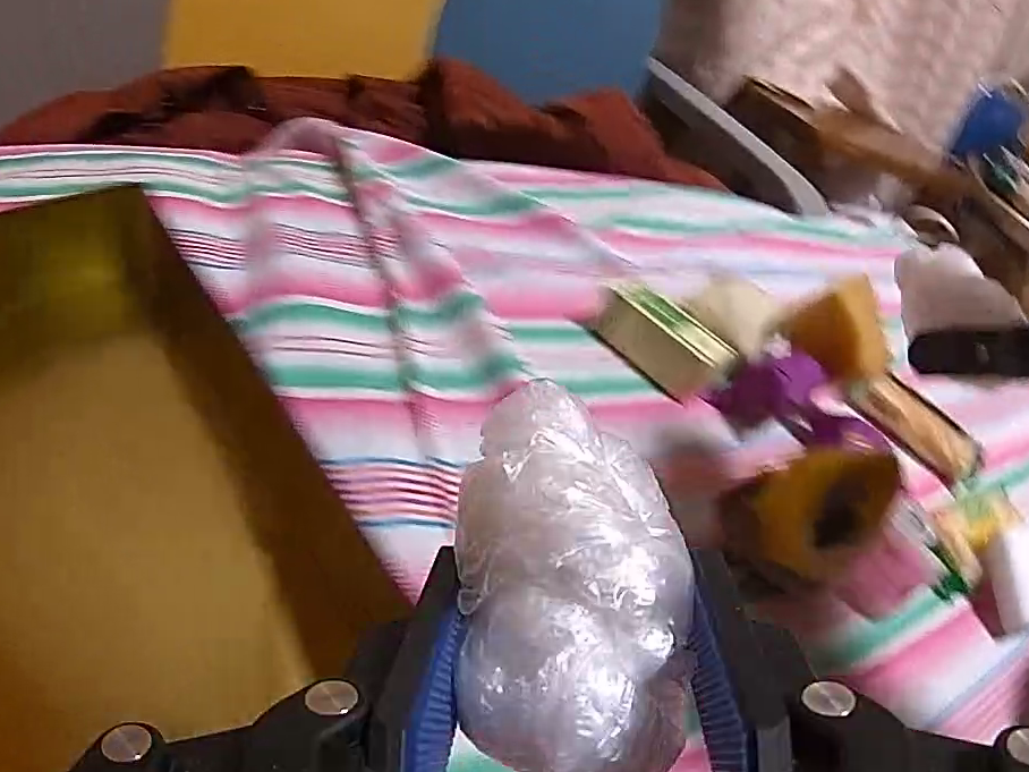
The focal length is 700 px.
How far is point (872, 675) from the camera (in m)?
0.263
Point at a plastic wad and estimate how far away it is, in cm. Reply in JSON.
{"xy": [571, 609], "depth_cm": 10.0}
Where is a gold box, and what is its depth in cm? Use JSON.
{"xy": [26, 449], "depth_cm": 21.2}
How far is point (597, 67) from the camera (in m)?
1.030
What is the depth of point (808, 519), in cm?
25.8
